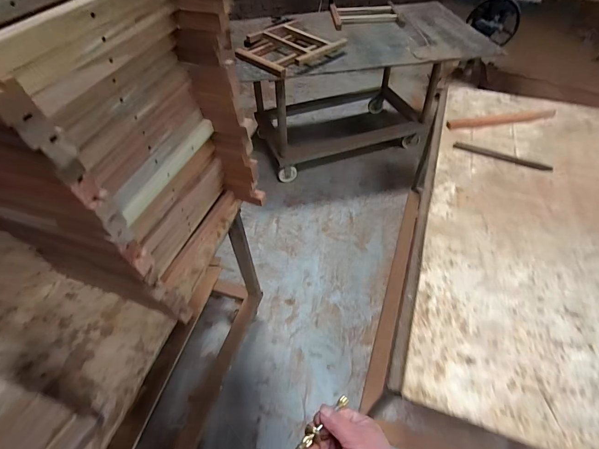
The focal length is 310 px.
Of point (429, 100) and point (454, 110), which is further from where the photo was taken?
point (429, 100)

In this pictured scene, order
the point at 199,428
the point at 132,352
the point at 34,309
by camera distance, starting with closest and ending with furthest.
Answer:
1. the point at 132,352
2. the point at 34,309
3. the point at 199,428

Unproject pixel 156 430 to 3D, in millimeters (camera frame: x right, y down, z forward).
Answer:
(-537, 772, 1193)

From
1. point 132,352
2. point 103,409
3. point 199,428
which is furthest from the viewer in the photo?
point 199,428

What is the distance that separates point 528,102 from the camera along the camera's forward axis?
113.9cm

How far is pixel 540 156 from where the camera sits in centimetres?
94.9

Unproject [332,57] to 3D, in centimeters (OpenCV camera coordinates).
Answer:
(15.5, -77.8, 145.9)

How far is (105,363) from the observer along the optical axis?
2.109 ft

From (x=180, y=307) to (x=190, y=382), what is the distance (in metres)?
0.80

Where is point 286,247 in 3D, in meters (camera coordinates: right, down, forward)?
(-0.069, 0.121, 1.655)

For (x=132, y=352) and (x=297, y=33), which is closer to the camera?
(x=132, y=352)

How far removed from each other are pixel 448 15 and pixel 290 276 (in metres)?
1.67

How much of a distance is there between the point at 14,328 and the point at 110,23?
66.4 centimetres

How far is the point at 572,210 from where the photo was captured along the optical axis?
0.81 meters

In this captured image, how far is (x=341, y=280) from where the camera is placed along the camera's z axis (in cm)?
151.5

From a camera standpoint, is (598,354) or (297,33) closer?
(598,354)

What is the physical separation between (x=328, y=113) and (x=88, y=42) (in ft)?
6.98

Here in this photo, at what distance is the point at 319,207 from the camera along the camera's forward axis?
1804 millimetres

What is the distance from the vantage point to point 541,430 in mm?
528

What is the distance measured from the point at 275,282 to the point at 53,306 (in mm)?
925

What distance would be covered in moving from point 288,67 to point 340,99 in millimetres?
1291

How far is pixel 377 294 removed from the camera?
144.2 centimetres

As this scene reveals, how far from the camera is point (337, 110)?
2405mm
